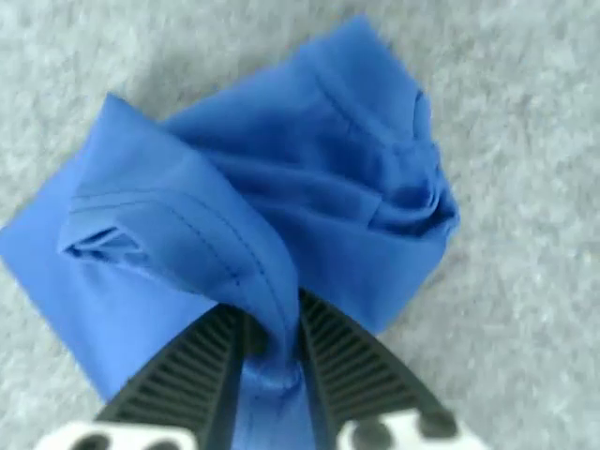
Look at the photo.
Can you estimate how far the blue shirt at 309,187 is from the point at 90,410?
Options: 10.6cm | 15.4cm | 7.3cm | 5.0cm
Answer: 15.4cm
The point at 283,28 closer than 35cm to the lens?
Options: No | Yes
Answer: Yes
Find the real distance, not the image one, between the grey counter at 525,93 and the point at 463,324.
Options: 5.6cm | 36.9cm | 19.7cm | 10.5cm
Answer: 10.5cm
